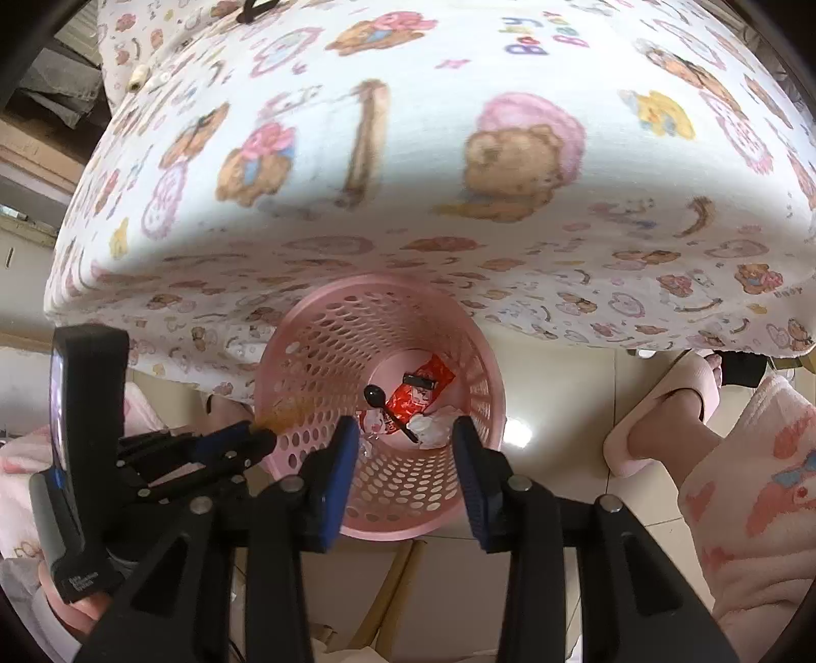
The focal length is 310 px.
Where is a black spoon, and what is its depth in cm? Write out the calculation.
Pixel: (375, 397)
Endpoints: (365, 387), (419, 440)
Span in the image = sqrt((419 - 365)**2 + (440 - 387)**2) = 76 px
Actual span ~ 11.2 cm
Depth = focal length * actual span / span in the image = 310 * 11.2 / 76 = 45.7 cm
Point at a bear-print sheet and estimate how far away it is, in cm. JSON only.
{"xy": [593, 171], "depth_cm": 4.5}
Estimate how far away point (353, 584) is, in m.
0.44
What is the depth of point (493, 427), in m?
0.23
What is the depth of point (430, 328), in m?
0.36
